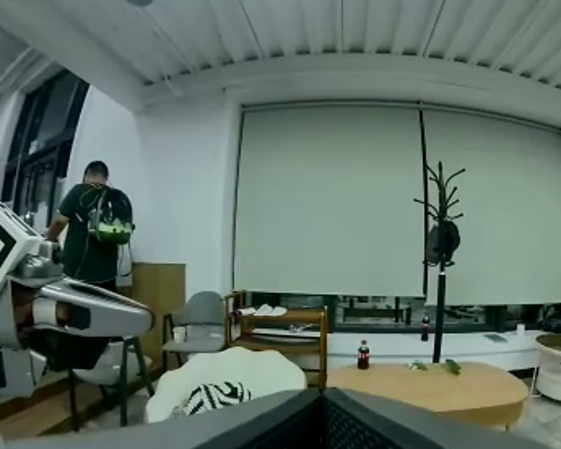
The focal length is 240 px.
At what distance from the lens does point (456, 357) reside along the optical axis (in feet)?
4.793

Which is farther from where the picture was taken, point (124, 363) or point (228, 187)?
point (228, 187)

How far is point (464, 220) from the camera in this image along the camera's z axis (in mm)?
1790

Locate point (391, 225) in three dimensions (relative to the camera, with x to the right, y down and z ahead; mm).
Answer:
(929, -13, 1959)

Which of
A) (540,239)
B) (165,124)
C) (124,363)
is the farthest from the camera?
(165,124)

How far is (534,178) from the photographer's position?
165.7 centimetres

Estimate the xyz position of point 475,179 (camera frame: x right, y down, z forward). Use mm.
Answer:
(1721, -473, 1817)

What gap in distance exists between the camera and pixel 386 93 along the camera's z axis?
2.059 m

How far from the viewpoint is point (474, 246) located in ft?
5.675

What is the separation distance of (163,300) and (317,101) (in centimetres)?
232.2

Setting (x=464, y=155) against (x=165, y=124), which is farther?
(x=165, y=124)

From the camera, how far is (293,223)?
2173 millimetres

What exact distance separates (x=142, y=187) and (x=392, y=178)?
2371 millimetres

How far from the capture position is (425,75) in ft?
5.927

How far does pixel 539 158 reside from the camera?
166.7 centimetres

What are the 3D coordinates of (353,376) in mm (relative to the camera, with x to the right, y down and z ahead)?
(345, 749, 1031)

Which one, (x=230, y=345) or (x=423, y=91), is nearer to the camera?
(x=230, y=345)

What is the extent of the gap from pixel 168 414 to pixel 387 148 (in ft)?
8.116

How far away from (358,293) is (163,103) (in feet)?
8.966

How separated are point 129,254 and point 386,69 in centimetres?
289.0

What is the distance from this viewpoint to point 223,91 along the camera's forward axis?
233.0cm

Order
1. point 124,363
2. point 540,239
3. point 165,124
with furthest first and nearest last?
point 165,124, point 540,239, point 124,363

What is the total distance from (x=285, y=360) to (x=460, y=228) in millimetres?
1796
